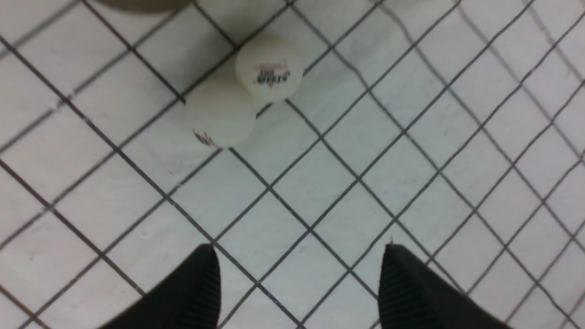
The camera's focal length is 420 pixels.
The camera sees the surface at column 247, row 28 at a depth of 278 mm.
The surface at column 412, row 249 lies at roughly 295 mm from the camera.
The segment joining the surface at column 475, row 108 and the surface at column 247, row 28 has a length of 180 mm.
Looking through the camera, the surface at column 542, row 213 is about 329 mm away.
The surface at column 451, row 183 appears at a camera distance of 308 mm.
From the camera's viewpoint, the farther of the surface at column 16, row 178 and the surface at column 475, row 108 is the surface at column 475, row 108.
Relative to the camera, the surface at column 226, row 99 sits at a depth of 259 mm.
